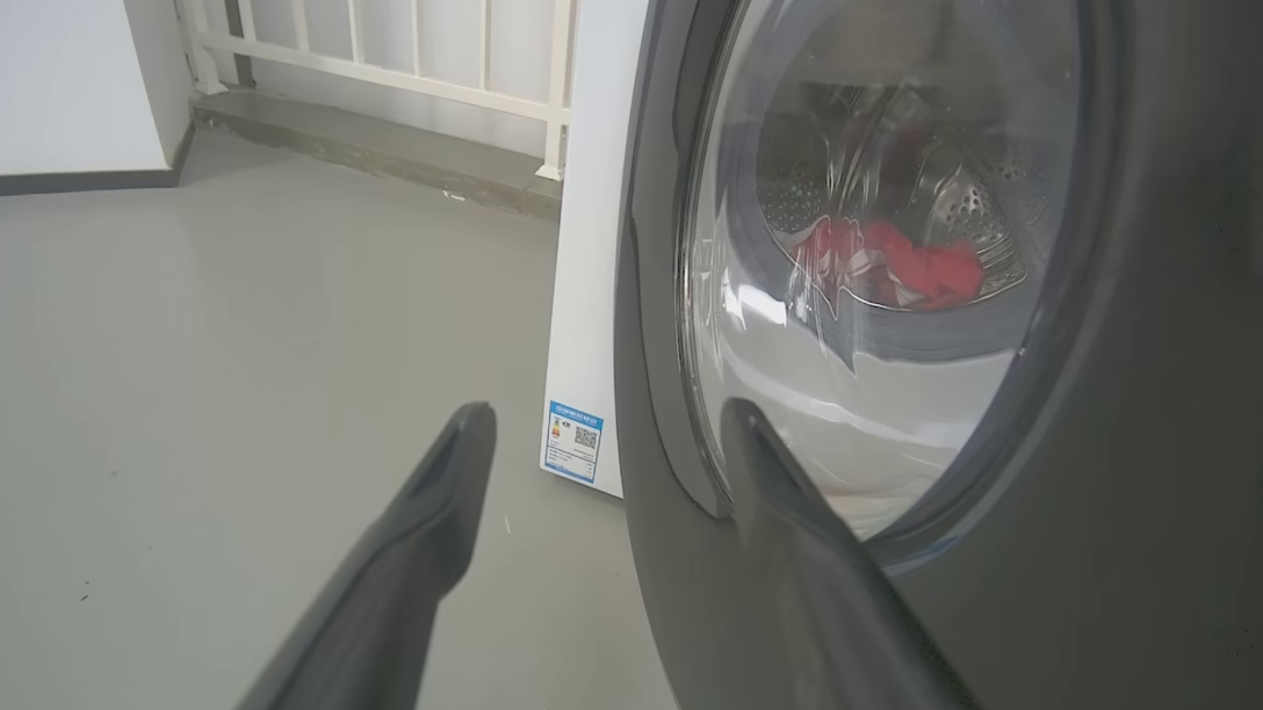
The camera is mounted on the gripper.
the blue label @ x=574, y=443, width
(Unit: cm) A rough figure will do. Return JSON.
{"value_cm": 7}
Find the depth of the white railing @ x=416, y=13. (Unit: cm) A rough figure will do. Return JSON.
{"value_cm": 127}
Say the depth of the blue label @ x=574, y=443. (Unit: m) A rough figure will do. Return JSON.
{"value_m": 0.69}
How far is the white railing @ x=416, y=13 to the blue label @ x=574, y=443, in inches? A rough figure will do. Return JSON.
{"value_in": 43}
